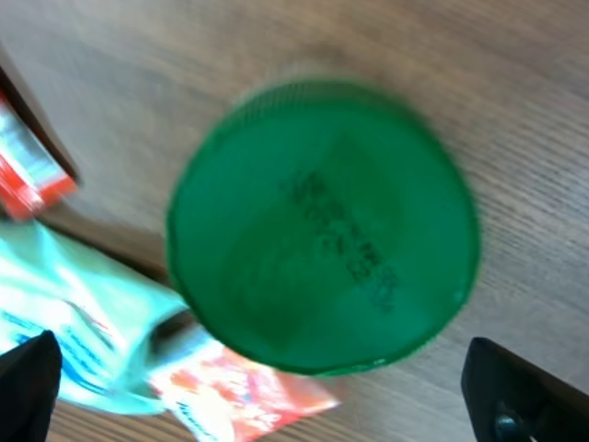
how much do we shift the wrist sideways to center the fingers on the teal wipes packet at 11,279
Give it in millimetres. 104 mm to the left
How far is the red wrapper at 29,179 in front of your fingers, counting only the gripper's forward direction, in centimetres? 9.4 cm
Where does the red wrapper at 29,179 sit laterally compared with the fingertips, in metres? 0.096 m to the left
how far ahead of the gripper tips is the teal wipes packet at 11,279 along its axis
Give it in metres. 0.078 m
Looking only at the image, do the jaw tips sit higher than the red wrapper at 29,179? no
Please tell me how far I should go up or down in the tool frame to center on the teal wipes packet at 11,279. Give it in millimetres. 35 mm down
